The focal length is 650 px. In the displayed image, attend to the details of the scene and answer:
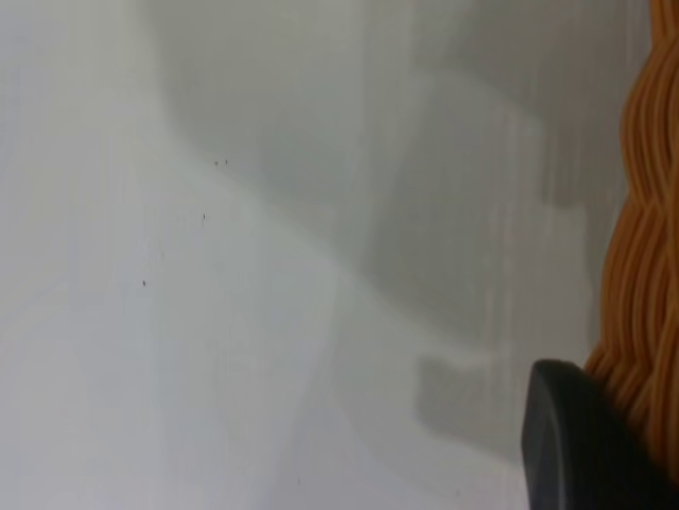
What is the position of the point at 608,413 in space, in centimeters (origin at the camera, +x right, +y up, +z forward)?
(4.2, -2.4, 10.6)

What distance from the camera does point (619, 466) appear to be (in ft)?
0.300

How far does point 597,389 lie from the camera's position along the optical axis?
0.115 meters

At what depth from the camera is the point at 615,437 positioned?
9.9 centimetres

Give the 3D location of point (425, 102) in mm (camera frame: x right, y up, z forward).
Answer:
(23, 47, 190)

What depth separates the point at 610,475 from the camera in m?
0.089

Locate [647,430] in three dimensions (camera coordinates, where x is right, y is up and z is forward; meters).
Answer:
(0.046, -0.026, 0.101)

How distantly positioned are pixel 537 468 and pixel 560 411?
0.018 meters

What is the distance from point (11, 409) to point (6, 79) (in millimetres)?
139

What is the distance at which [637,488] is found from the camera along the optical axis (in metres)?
0.086

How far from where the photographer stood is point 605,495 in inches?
3.32

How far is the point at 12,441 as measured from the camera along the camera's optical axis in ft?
0.938

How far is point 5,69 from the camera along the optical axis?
0.262m

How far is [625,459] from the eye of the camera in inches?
3.68

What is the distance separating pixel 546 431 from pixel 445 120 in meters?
0.104
